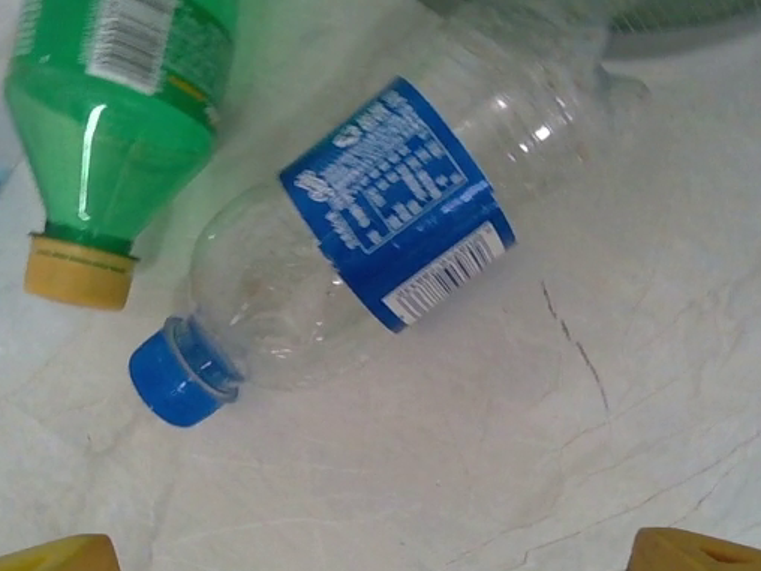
Sweeping your eyes across this photo in one direction, from which side, left or right, should you start so that the green bottle located at (119, 72) is seen before the small bottle located at (334, 255)? left
Which side of the image, left or right, is nearer to the green bottle located at (119, 72)? left
Suppose the picture is drawn on a screen starting at its top row. Which shows up first, the green bottle located at (119, 72) or the small bottle located at (334, 255)? the green bottle
